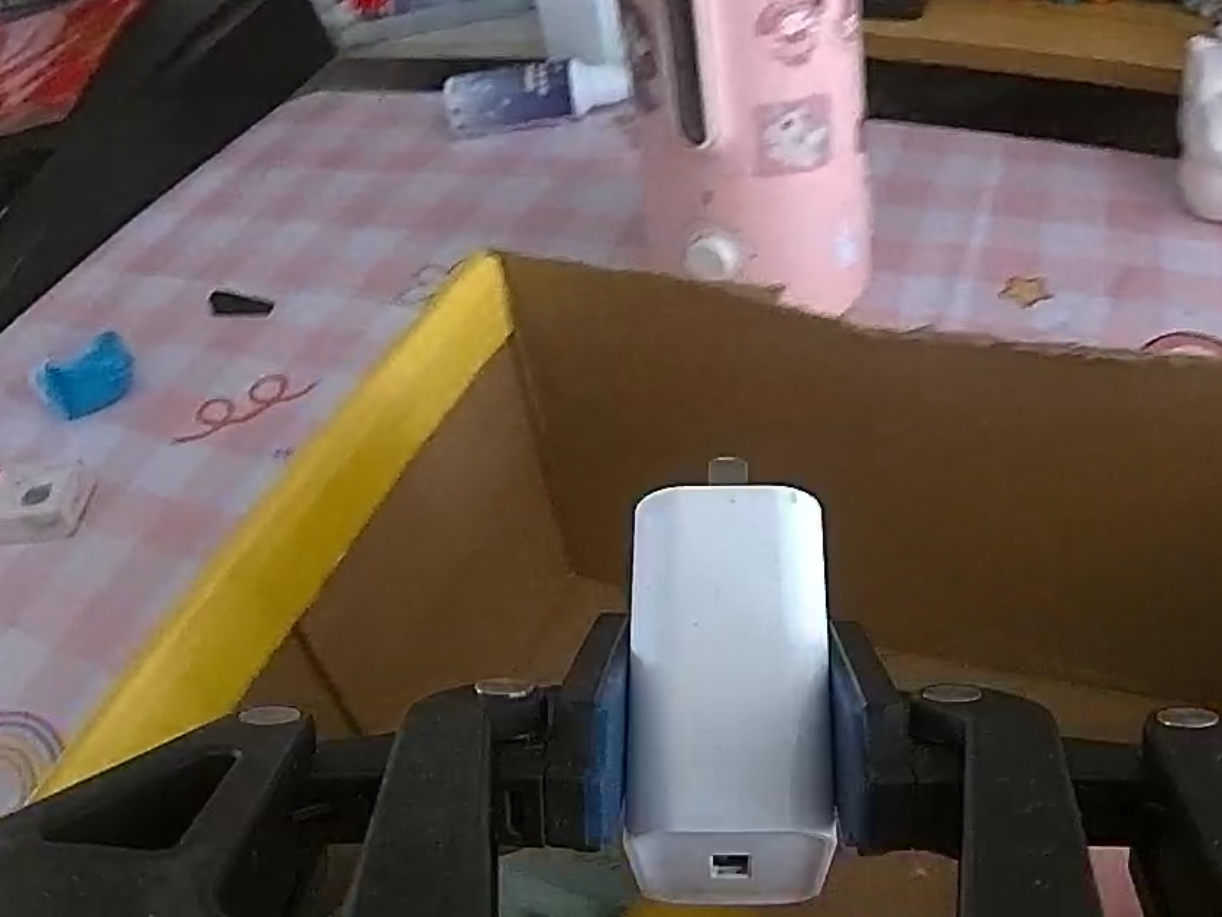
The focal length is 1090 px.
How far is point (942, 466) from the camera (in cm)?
23.6
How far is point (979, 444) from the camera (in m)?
0.229
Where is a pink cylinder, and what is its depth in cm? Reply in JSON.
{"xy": [746, 80], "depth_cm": 33.5}
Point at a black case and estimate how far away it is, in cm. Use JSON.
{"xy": [38, 152], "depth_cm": 54.8}
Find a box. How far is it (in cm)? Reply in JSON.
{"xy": [1050, 499], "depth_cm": 23.0}
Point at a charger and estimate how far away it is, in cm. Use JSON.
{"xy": [725, 629], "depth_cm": 12.2}
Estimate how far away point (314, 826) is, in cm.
8.2
